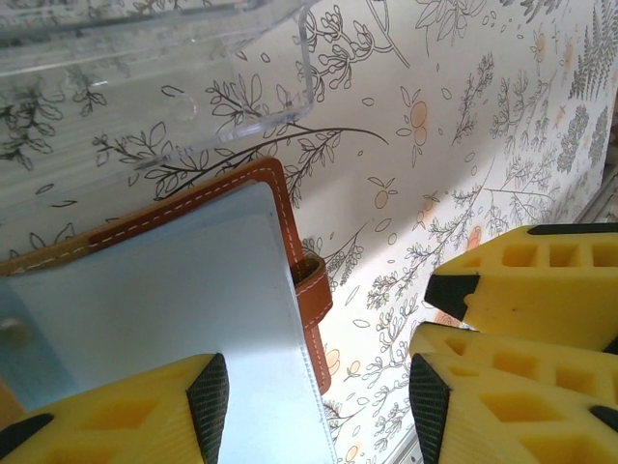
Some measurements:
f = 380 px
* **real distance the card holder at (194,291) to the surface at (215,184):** 1.2 inches
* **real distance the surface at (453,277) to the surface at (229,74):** 3.7 inches
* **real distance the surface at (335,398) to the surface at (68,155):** 5.8 inches
